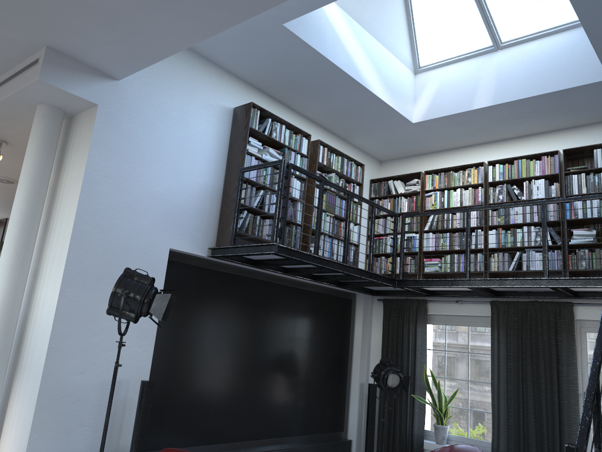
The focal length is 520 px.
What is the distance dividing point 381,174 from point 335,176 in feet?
5.25

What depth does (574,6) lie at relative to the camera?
430 centimetres

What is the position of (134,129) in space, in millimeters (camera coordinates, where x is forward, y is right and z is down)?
(4885, -1558, -706)

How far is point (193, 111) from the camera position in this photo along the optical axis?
5442 millimetres

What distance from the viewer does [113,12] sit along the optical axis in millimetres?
3772

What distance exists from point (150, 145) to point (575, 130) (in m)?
5.05

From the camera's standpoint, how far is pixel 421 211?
7.24 m

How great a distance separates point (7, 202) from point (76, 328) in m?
5.69

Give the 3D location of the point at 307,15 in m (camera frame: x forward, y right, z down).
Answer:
(5.22, 0.06, -1.90)

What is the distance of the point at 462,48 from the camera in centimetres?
642

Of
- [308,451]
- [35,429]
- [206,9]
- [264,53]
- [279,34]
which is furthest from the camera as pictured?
[308,451]

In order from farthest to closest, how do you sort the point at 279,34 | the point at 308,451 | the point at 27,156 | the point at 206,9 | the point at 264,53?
the point at 308,451
the point at 264,53
the point at 279,34
the point at 27,156
the point at 206,9

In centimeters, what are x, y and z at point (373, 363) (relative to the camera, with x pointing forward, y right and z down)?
(740, 102, 225)

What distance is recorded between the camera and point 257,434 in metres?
5.83

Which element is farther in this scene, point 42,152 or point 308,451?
point 308,451

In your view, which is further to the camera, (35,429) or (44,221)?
(44,221)

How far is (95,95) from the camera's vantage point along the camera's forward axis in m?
4.62

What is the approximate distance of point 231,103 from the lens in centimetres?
587

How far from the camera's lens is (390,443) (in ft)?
22.5

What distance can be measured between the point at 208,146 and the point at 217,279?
143 centimetres

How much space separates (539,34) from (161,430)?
5777 millimetres

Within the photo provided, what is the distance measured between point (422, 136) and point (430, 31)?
1402 millimetres

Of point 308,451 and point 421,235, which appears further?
point 421,235
